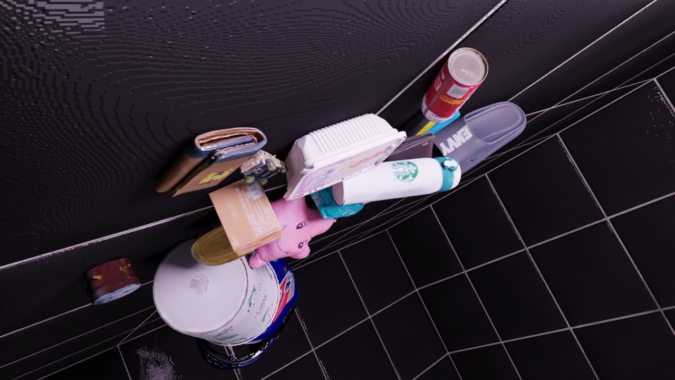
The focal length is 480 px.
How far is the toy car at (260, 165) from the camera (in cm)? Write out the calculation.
Edge pixels: (247, 183), (283, 162)
Real span ≈ 5.6 cm
Span in the image = √((283 − 247)² + (183 − 162)²) = 42 px
Distance = focal length × real span ÷ span in the image = 480 × 5.6 ÷ 42 = 64.0 cm
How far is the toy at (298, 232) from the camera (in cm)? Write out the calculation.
Edge pixels: (304, 196), (252, 268)
Real span ≈ 16.8 cm
Span in the image = √((304 − 252)² + (268 − 196)²) = 89 px
Distance = focal length × real span ÷ span in the image = 480 × 16.8 ÷ 89 = 90.6 cm
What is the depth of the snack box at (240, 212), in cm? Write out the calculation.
Edge pixels: (233, 183), (261, 246)
Real span ≈ 10.7 cm
Span in the image = √((261 − 233)² + (246 − 183)²) = 69 px
Distance = focal length × real span ÷ span in the image = 480 × 10.7 ÷ 69 = 74.4 cm
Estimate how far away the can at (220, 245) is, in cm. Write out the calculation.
Edge pixels: (206, 227), (230, 261)
Real span ≈ 7.3 cm
Span in the image = √((230 − 206)² + (261 − 227)²) = 42 px
Distance = focal length × real span ÷ span in the image = 480 × 7.3 ÷ 42 = 83.4 cm
